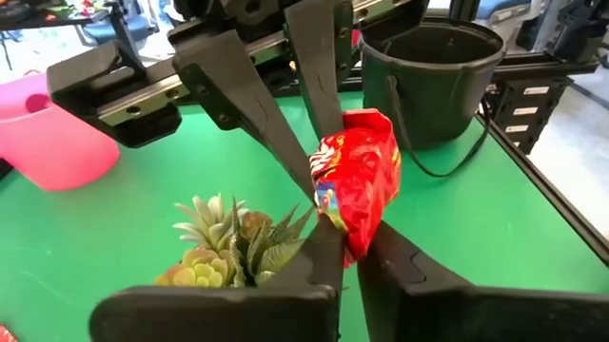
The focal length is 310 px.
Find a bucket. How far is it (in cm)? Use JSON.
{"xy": [428, 66], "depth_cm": 32.4}
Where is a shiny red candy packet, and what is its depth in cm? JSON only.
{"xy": [356, 160], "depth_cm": 9.9}
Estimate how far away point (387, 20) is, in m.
0.176
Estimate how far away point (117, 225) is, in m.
0.360
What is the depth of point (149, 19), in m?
2.351
